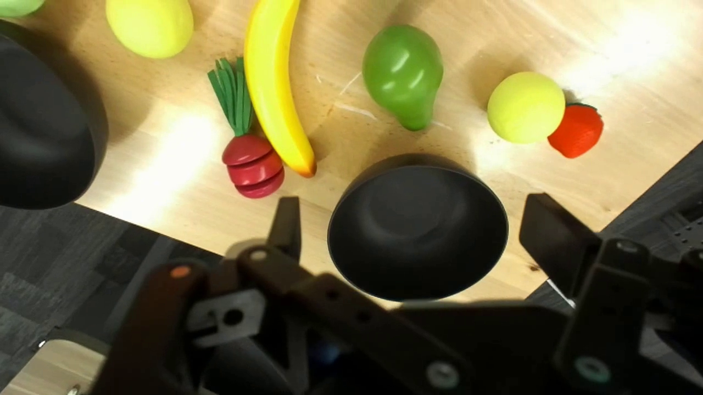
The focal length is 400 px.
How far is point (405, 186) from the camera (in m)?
0.412
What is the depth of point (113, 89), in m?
0.382
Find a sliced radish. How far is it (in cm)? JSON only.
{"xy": [254, 168], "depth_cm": 36.4}
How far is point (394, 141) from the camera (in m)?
0.394
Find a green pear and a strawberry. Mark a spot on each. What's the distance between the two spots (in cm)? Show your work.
Green pear: at (403, 71), depth ≈ 28.9 cm
Strawberry: at (579, 131), depth ≈ 34.5 cm
Difference in the image plane ≈ 16.1 cm
Depth difference = 34.5 − 28.9 = 5.6 cm
Straight-line distance = √(difference in the image plane² + depth difference²) = √(16.1² + 5.6²) = 17.0 cm
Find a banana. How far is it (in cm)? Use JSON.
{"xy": [269, 88], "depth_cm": 32.9}
